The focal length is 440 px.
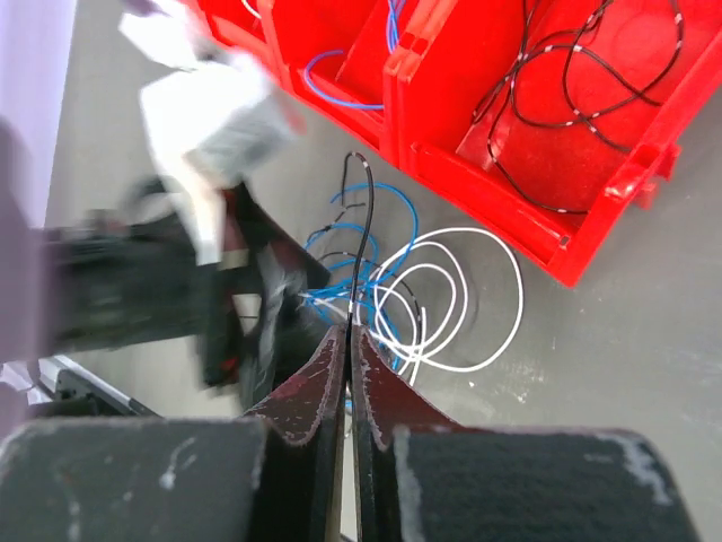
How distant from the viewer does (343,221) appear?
329 mm

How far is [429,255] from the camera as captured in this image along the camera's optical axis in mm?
288

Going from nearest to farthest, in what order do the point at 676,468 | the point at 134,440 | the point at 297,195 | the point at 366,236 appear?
the point at 134,440, the point at 676,468, the point at 366,236, the point at 297,195

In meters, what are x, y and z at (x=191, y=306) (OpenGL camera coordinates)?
(-0.077, -0.014, -0.200)

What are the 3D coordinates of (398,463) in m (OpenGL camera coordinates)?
(0.003, -0.014, -0.033)

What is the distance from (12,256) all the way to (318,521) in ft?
0.444

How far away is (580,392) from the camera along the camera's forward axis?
0.767 feet

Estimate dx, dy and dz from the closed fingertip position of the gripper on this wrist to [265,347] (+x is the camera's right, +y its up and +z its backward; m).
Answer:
(-0.039, -0.012, -0.049)

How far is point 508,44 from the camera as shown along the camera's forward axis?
0.800ft

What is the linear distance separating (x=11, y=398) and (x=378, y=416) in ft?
1.657

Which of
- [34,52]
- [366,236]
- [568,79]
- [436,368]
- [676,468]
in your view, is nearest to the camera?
[676,468]

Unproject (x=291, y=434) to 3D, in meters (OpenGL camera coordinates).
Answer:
(-0.010, -0.023, -0.065)

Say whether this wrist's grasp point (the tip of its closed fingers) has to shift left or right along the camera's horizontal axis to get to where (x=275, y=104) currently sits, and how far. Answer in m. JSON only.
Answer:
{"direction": "left", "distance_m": 0.028}

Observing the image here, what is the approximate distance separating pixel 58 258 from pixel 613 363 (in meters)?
0.261

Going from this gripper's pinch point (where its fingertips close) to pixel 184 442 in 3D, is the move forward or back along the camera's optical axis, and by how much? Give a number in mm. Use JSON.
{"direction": "back", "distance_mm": 117}

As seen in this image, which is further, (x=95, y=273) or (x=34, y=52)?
(x=34, y=52)

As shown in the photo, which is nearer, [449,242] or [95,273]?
[95,273]

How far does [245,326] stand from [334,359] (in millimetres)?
110

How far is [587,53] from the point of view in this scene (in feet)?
0.783

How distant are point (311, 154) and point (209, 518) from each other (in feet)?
1.119

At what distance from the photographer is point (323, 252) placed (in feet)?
1.107

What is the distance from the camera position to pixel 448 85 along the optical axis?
0.761ft

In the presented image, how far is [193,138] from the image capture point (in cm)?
15.9

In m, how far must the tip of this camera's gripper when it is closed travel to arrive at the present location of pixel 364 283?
0.163

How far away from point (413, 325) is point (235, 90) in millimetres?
185

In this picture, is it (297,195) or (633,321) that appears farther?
(297,195)

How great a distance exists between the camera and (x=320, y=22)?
0.297m
